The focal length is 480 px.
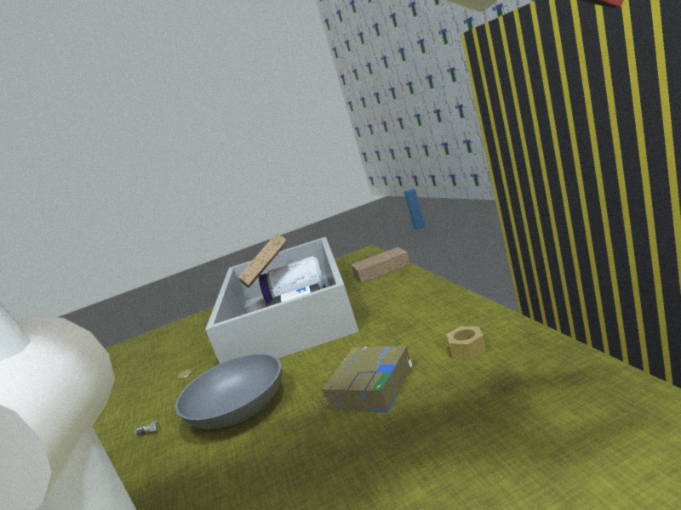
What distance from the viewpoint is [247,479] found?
461mm

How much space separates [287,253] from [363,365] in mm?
442

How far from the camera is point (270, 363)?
2.025 feet

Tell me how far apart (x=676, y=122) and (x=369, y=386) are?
0.58m

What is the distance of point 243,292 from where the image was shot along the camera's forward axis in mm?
956

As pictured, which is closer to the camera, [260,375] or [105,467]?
[105,467]

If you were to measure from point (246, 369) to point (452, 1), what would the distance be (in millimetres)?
500

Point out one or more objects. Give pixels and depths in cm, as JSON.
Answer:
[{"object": "box", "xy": [380, 264], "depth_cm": 86.9}, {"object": "bowl", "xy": [230, 392], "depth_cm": 62.1}]

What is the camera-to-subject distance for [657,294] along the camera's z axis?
2.689 ft

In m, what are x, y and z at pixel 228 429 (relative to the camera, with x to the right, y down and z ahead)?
(-0.128, 0.200, 0.551)

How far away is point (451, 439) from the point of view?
43.1 centimetres

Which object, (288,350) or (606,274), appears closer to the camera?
(288,350)

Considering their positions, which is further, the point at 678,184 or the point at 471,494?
the point at 678,184

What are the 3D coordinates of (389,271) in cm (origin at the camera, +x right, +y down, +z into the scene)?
(8.9, 3.0, 87.6)

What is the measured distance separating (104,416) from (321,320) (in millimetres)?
332

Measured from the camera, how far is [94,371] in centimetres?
33.4

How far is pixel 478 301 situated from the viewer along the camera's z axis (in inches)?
26.24

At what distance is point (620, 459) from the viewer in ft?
1.18
